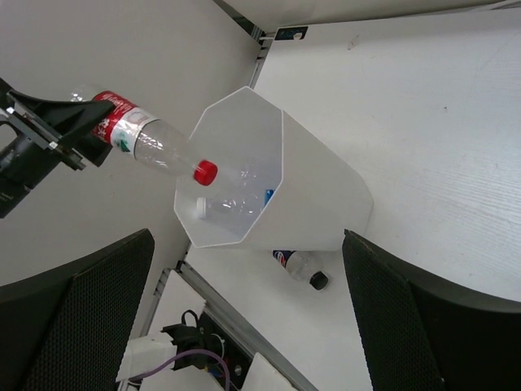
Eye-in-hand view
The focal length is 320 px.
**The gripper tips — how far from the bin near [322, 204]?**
about 29.3 cm

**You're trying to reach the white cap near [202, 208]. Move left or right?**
left

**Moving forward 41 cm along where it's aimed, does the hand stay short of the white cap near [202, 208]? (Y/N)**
N

